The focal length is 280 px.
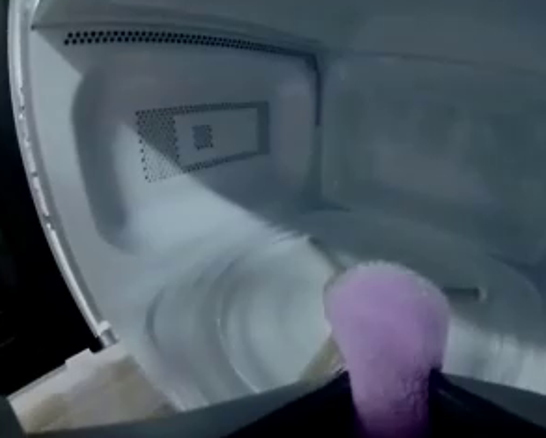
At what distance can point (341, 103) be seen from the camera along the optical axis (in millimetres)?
305

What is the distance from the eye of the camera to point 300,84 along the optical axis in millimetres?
304

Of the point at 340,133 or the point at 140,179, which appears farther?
the point at 340,133

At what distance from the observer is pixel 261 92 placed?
0.28 meters

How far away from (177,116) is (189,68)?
0.04 metres

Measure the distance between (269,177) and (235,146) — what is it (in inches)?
2.18

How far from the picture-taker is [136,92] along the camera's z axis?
0.20 metres

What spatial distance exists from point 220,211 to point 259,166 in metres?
0.07

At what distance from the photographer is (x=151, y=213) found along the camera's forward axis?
0.787 feet

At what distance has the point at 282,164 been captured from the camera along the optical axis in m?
0.33

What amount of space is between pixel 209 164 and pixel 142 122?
0.07m

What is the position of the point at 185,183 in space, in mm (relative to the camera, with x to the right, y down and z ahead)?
(-77, -31, 258)

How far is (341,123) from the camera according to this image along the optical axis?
313 mm

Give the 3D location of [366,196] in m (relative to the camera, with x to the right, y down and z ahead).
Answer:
(0.106, -0.027, 0.314)

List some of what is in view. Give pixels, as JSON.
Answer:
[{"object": "glass plate", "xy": [226, 312]}, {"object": "purple cloth", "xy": [388, 327]}]

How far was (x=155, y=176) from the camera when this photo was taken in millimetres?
237

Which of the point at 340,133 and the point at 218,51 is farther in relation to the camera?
the point at 340,133

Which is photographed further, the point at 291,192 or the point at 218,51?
the point at 291,192
